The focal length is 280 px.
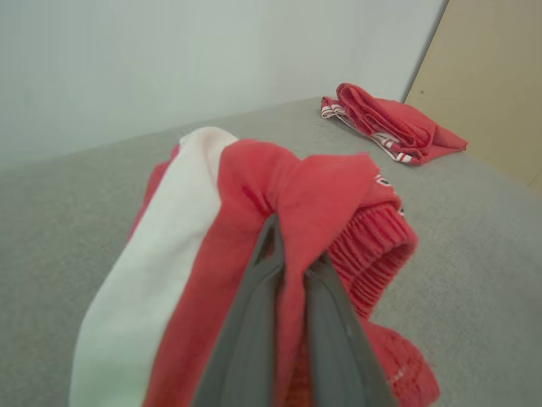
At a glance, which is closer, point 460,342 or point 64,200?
point 460,342

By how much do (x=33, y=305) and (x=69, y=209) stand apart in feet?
0.289

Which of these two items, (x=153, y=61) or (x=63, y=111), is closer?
(x=63, y=111)

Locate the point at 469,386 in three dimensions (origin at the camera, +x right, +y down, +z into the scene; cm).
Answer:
(13.3, 12.3, 16.9)

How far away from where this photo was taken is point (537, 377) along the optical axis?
0.185 metres

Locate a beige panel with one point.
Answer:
(537, 84)

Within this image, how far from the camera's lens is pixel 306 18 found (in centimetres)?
60.6

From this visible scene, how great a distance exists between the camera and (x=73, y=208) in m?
0.216

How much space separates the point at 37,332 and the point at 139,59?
0.413 m

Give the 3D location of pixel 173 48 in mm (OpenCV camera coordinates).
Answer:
(-158, -249, 449)

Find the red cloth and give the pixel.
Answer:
(306,186)

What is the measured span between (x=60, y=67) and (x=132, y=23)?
116mm

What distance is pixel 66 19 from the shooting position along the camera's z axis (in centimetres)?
34.1

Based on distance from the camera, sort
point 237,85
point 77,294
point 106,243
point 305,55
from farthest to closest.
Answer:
point 305,55 → point 237,85 → point 106,243 → point 77,294

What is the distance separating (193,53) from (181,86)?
0.194 ft

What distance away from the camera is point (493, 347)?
0.196m

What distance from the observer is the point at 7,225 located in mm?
191

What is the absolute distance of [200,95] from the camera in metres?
0.527

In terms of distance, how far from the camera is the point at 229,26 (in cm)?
49.8
